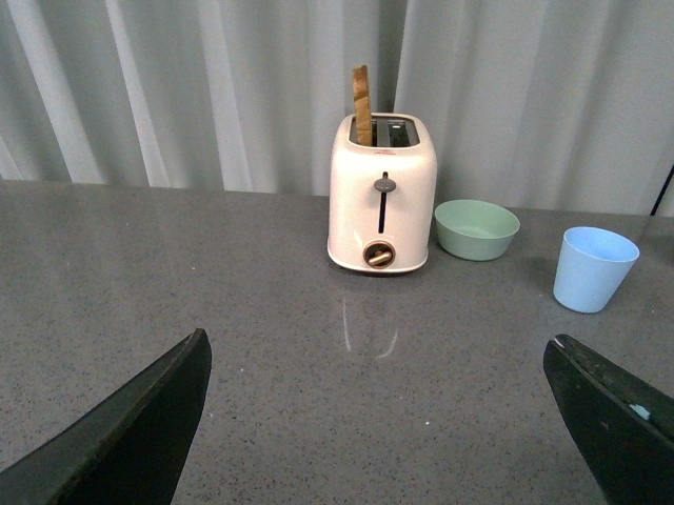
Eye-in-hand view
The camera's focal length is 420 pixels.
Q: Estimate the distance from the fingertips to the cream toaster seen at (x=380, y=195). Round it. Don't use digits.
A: thirty-nine centimetres
